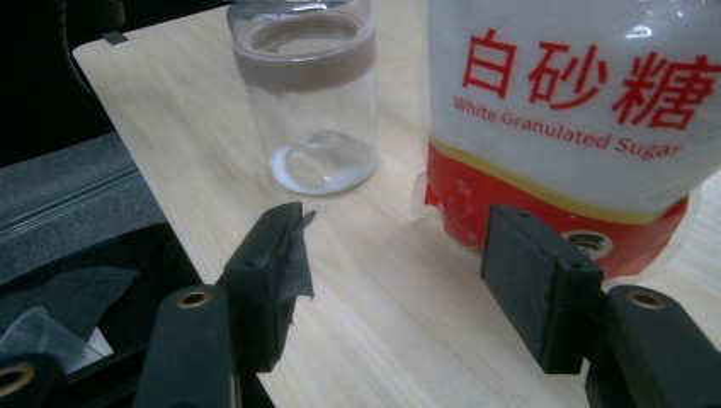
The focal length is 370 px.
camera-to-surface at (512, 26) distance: 5 inches
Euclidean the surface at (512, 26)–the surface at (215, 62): 15 inches
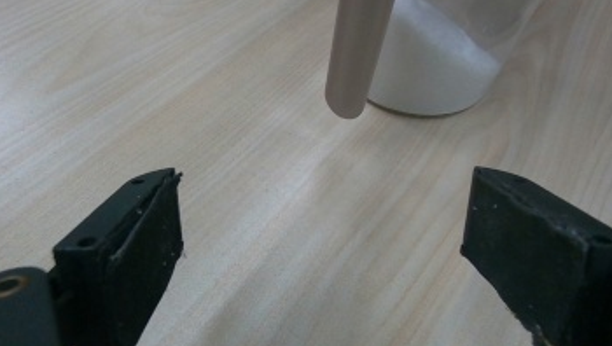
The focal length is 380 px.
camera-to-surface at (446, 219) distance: 6 inches
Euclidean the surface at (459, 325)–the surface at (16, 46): 10 inches
